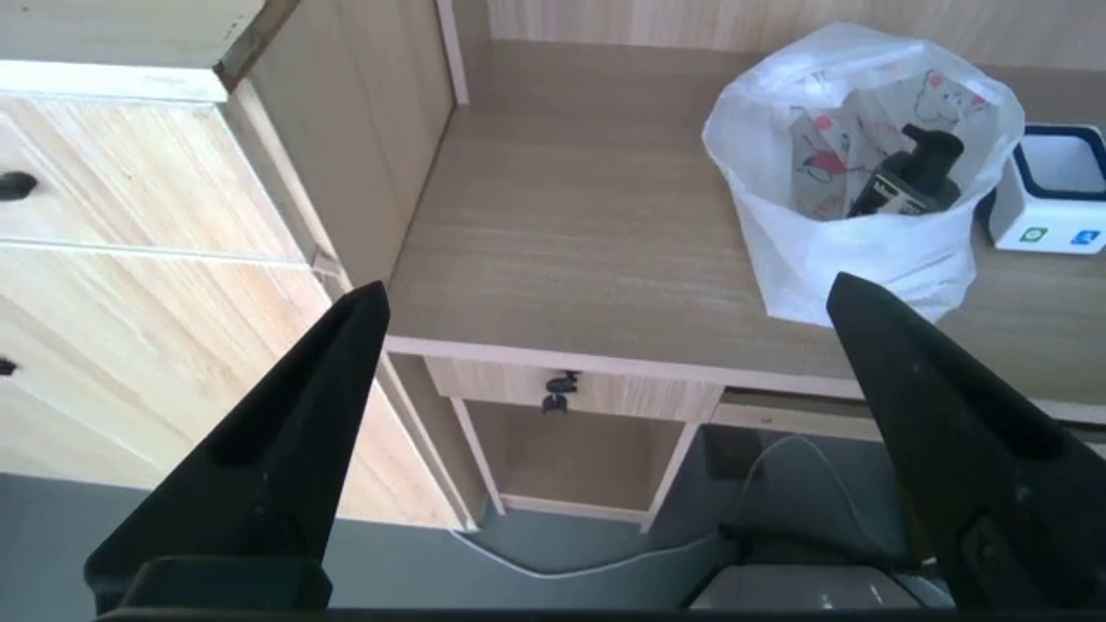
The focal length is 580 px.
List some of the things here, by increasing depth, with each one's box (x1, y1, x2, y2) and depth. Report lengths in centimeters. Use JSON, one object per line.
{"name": "wooden drawer cabinet", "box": [0, 95, 304, 261], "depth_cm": 34.2}
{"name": "black pump bottle", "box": [849, 124, 964, 218], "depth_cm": 44.7}
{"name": "white plastic box", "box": [988, 124, 1106, 254], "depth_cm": 50.1}
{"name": "wooden drawer cabinet", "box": [427, 358, 722, 422], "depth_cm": 56.4}
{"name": "wooden drawer cabinet", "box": [0, 247, 330, 486], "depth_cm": 57.1}
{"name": "white plastic bag", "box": [703, 24, 1025, 327], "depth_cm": 62.1}

